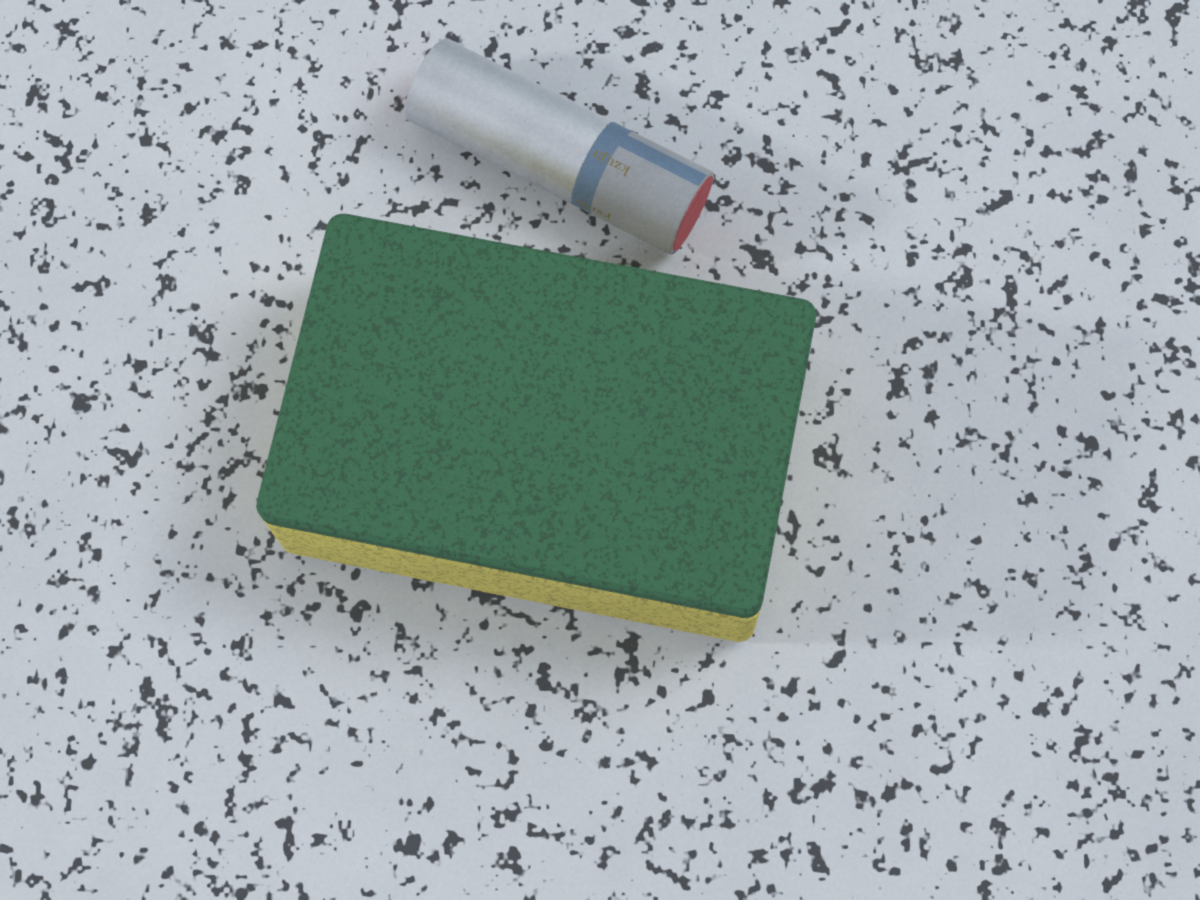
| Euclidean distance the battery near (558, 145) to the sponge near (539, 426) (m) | 0.071 |
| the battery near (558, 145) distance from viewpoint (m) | 0.475 |
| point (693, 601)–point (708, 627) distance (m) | 0.022 |
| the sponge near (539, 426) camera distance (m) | 0.443 |
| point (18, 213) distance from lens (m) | 0.495 |
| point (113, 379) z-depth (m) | 0.484 |
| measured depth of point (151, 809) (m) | 0.458 |
